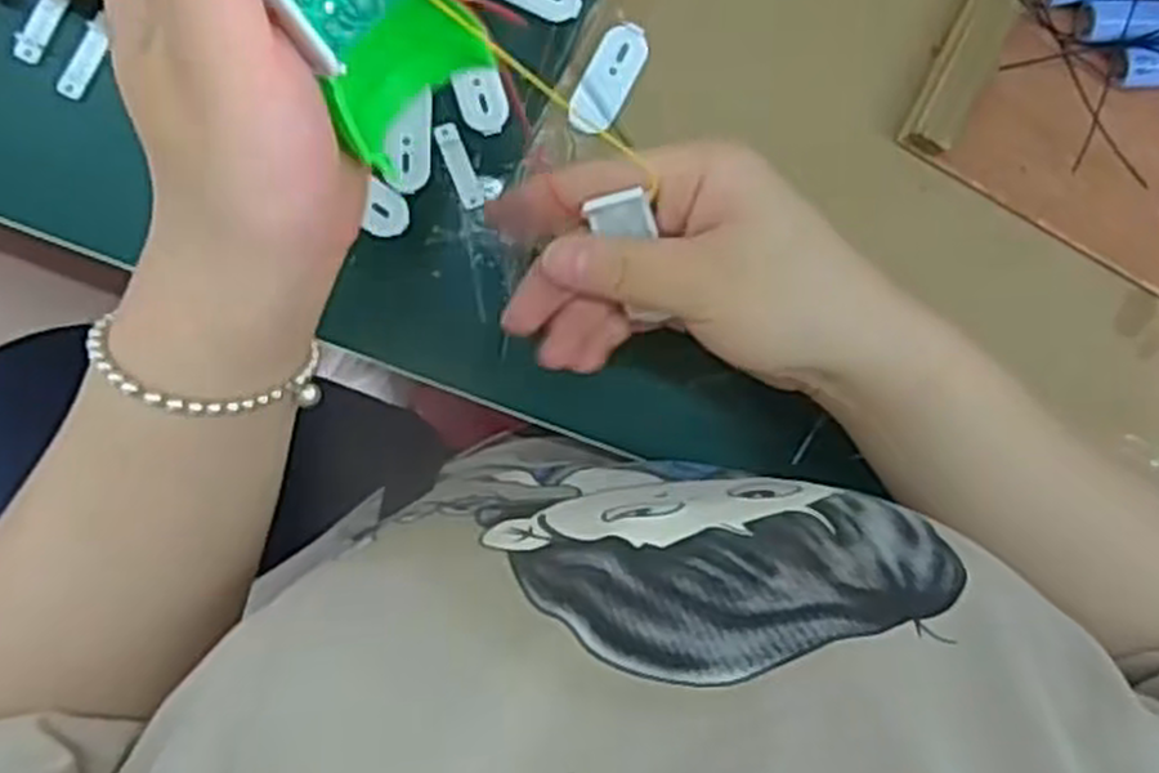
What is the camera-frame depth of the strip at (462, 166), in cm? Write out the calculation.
Edge pixels: (441, 124), (477, 208)
Real size across the line of sight ≈ 4.0 cm
Size in pixels = √((477 − 441)² + (208 − 124)²) = 91 px
Focal length ≈ 1030 px
Distance from the camera = focal length × real size / size in pixels = 1030 × 4.0 / 91 = 45.3 cm
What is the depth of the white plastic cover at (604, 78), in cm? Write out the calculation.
Edge pixels: (637, 25), (580, 131)
Real size across the line of sight ≈ 5.2 cm
Size in pixels = √((637 − 580)² + (131 − 25)²) = 120 px
Distance from the camera = focal length × real size / size in pixels = 1030 × 5.2 / 120 = 44.6 cm
